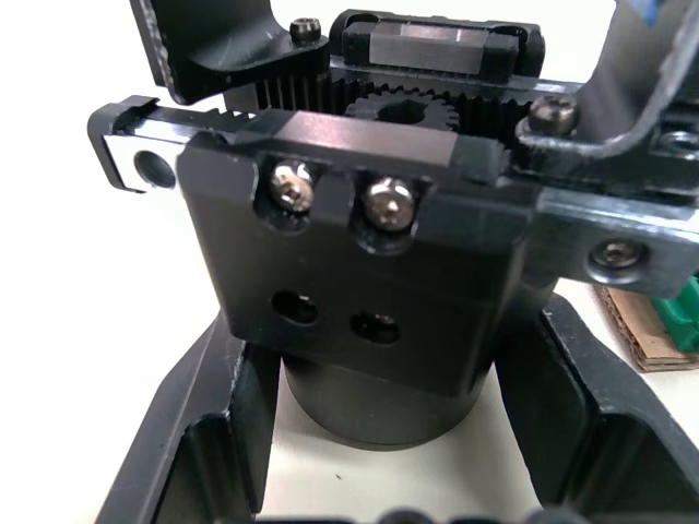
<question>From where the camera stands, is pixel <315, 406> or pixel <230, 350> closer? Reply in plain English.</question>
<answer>Pixel <230, 350> is closest.</answer>
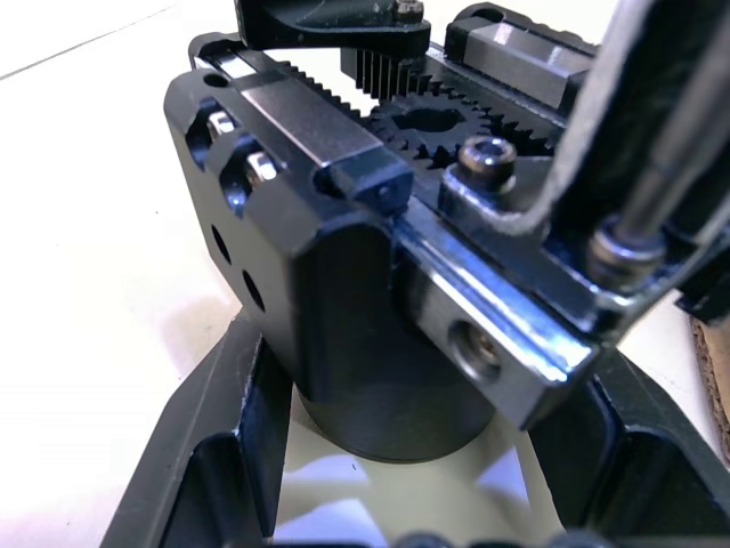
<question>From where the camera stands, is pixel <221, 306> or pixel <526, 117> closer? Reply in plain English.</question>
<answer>Pixel <526, 117> is closest.</answer>
